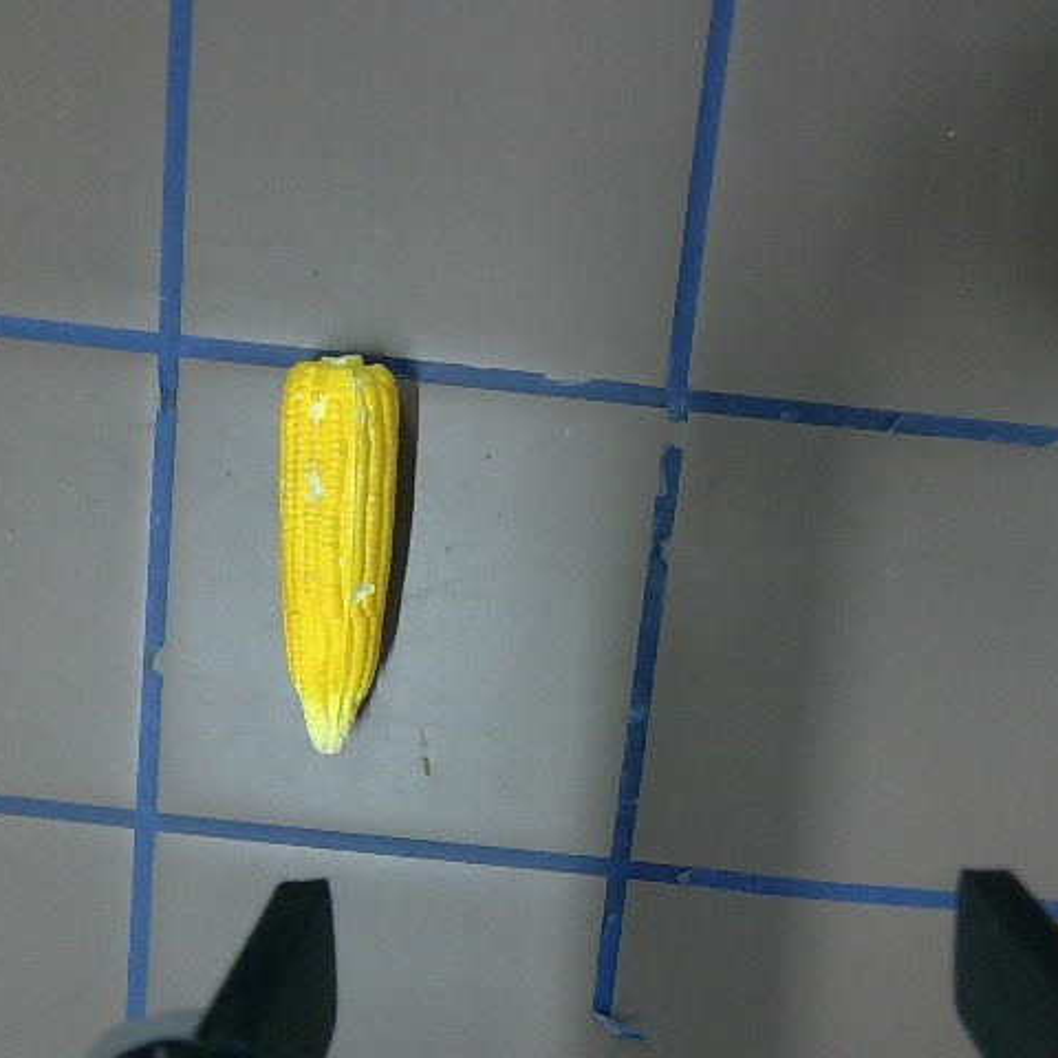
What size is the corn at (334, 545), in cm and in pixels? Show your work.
Physical size ≈ 18.8 cm
Edges: (326, 752), (342, 358)
Size in pixels = √((342 - 326)² + (752 - 358)²) = 394 px
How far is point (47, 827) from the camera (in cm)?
51.7
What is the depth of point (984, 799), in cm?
51.2
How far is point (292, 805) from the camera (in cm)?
51.6
